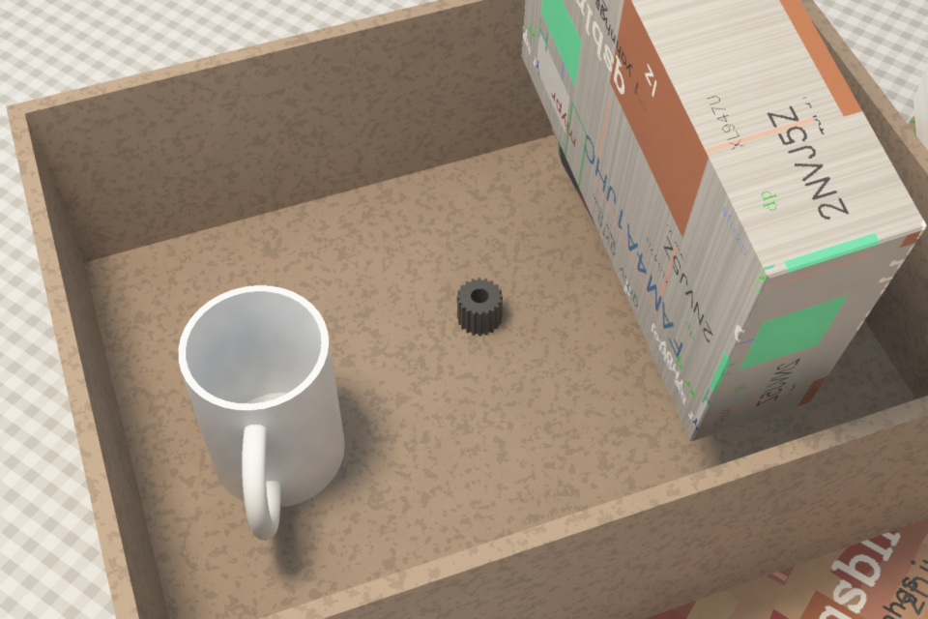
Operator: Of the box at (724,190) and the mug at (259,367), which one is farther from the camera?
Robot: mug
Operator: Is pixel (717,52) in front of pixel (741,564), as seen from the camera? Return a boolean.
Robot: True
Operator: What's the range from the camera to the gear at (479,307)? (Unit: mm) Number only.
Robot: 674
